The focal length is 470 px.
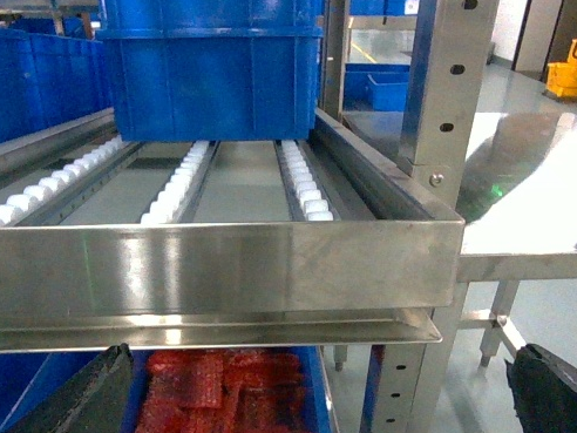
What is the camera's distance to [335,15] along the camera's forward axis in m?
0.961

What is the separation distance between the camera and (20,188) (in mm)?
559

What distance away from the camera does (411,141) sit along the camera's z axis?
17.34 inches

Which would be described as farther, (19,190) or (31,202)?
(19,190)

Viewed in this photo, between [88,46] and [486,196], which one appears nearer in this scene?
[486,196]

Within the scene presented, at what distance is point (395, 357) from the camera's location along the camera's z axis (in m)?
0.559

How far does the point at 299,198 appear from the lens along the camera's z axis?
51.2 centimetres

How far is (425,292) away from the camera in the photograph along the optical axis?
0.331 meters

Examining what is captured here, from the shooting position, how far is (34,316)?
32.3cm

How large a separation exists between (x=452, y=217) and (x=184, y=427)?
2.004 feet

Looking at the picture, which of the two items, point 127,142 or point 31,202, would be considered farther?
point 127,142

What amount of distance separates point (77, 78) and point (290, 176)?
22.78 inches

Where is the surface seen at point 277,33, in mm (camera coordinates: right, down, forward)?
(-17, -270, 717)

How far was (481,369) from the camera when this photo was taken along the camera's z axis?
1433 millimetres

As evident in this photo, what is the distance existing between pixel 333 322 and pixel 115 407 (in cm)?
27.7

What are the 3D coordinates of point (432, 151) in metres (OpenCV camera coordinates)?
(0.126, -0.056, 0.424)

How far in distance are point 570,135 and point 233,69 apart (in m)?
0.691
